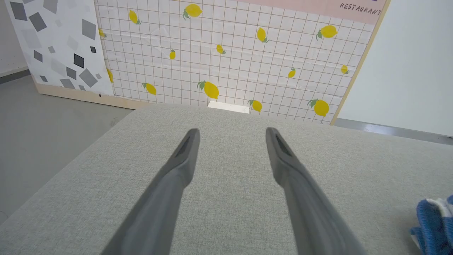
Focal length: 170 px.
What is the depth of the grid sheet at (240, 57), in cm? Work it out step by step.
Actual size ≈ 122.2 cm
Endpoints: (101, 40), (354, 71)
Apparent size = √((354 − 101)² + (71 − 40)²) = 255 px
Depth = focal length × actual size ÷ apparent size = 170 × 122.2 ÷ 255 = 81.5 cm
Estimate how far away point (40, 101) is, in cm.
102.4
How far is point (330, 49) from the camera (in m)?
0.758
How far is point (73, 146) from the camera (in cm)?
77.0
